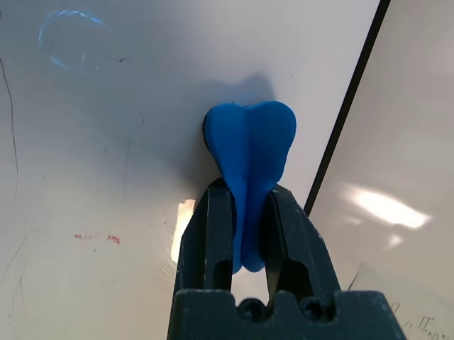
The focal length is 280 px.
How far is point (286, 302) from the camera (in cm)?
6.1
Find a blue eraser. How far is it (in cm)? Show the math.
Position in the image: (250, 156)
Edge pixels: (248, 105), (258, 270)
Size in pixels = sqrt((258 - 248)**2 + (270 - 105)**2) = 165 px
Actual size ~ 6.8 cm
Depth = focal length * actual size / size in pixels = 280 * 6.8 / 165 = 11.5 cm
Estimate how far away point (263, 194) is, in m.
0.110
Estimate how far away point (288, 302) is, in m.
0.061
